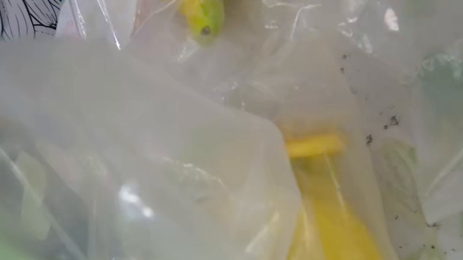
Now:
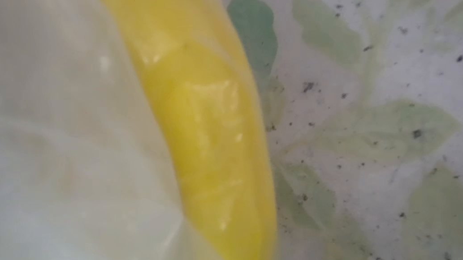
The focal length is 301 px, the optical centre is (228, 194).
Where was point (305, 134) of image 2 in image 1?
out of view
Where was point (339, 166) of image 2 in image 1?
out of view
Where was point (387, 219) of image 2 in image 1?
out of view
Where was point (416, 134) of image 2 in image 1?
out of view
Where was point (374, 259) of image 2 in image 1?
out of view
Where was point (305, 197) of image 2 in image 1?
out of view
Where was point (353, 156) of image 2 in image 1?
out of view
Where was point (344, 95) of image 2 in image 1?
out of view
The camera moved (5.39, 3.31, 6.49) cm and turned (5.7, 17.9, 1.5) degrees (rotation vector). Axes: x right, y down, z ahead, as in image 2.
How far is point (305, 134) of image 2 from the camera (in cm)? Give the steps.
Match in image 1: out of view, so can't triangulate
Depth ≈ 14.2 cm
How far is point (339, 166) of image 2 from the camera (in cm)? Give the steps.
Match in image 1: out of view, so can't triangulate
Depth ≈ 13.8 cm
